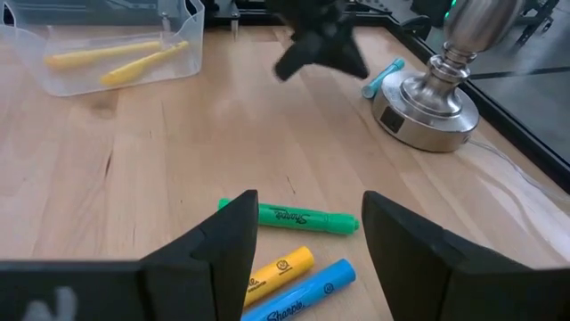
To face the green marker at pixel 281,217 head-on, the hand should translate 1.2 cm to the left and 7.4 cm down.
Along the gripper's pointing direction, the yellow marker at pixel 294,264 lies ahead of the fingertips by 8.2 cm.
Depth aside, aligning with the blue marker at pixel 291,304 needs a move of 0.5 cm to the left and 10.8 cm down.
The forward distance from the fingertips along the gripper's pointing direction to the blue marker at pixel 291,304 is 5.7 cm.
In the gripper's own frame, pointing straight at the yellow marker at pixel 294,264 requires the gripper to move down.
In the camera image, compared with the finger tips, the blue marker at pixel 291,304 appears lower.
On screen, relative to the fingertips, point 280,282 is lower.
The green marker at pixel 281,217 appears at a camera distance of 24.4 cm.
